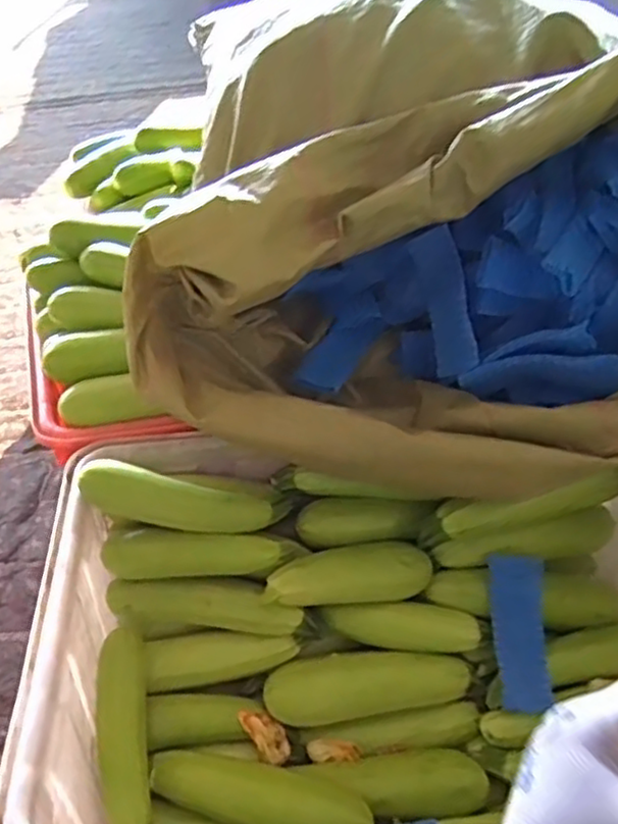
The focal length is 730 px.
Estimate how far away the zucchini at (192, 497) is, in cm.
84.2
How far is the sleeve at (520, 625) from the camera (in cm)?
82.9
